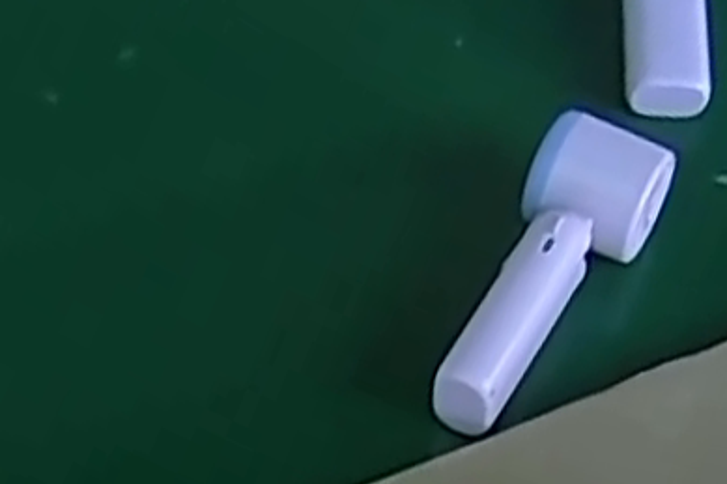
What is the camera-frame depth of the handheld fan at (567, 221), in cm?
56.8
